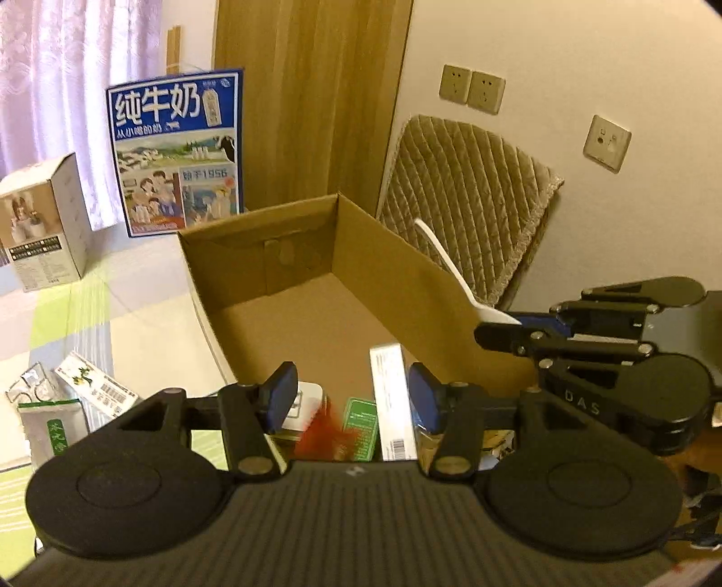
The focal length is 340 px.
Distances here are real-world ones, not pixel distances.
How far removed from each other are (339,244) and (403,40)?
657 millimetres

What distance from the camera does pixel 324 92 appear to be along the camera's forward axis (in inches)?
26.86

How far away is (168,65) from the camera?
27.98 inches

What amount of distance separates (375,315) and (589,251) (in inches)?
19.17

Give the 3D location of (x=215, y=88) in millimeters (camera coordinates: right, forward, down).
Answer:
(-209, 405, -299)

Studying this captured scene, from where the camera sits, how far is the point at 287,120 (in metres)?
0.67

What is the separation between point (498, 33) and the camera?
532mm

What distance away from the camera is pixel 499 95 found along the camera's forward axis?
1.987 ft

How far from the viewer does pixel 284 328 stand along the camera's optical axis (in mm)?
413

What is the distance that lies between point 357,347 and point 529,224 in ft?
1.43

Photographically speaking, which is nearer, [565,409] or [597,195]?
[565,409]

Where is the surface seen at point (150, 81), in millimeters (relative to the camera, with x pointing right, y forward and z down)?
(-307, 362, -310)

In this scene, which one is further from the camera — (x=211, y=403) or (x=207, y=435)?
(x=207, y=435)

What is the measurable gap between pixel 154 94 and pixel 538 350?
0.56 m

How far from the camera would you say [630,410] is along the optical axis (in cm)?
8.8

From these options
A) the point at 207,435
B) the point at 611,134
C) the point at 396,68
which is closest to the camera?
the point at 207,435

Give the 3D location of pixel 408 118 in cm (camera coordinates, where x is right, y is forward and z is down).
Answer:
(13.0, 76.4, -42.8)

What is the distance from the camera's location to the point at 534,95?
0.54 metres

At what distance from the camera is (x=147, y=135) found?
1.358ft

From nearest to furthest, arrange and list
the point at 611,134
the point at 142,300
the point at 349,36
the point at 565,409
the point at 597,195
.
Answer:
the point at 565,409, the point at 142,300, the point at 611,134, the point at 597,195, the point at 349,36

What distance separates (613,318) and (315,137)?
29.42 inches

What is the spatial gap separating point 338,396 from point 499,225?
0.50m

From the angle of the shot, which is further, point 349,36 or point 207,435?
point 349,36
